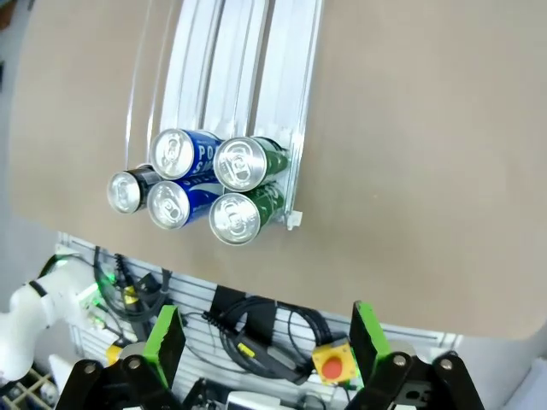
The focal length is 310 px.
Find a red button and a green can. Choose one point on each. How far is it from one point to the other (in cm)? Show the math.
Red button: pixel (331, 369), depth ≈ 51.0 cm
Green can: pixel (238, 215), depth ≈ 29.2 cm
Gap across the image ≈ 31.2 cm
Depth gap = 51.0 − 29.2 = 21.8 cm
Total distance = √(gap across the image² + depth gap²) = √(31.2² + 21.8²) = 38.1 cm
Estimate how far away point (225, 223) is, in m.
0.296
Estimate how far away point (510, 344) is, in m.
1.211
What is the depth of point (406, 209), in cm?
39.1
